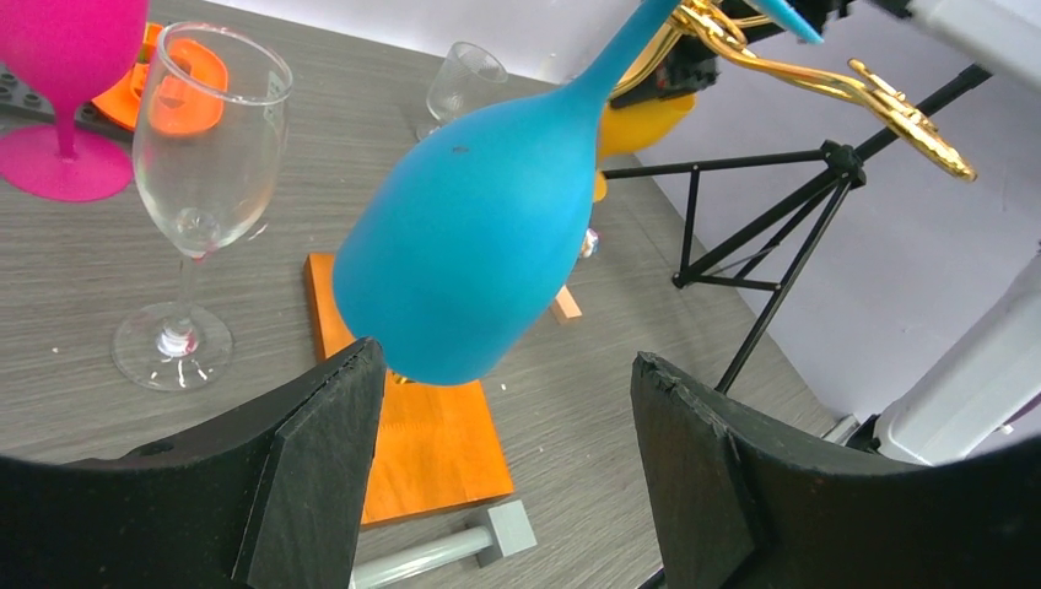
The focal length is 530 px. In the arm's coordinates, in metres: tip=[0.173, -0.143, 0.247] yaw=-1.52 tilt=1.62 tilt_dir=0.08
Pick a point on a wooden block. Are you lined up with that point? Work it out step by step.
Wooden block: pixel (438, 463)
Going straight down, the gripper lands at: (299, 580)
Offset right in the picture ≈ 0.069 m
Offset up in the picture ≈ 0.080 m
Picture right, in the arm's axes = (cos(yaw), sin(yaw)) = (cos(-1.52), sin(-1.52)) = (0.051, -0.999)
Picture up, in the arm's axes = (-sin(yaw), cos(yaw)) = (0.999, 0.051)
Move = offset right * picture right + offset up * picture up = 0.069 * (0.051, -0.999) + 0.080 * (0.999, 0.051) = (0.083, -0.065) m
Target = tip + move = (0.173, -0.143) + (0.083, -0.065) = (0.256, -0.208) m
Length of the move = sqrt(0.083^2 + (-0.065)^2) = 0.105 m
Lined up (within 0.02 m)? 0.105 >= 0.02, so no
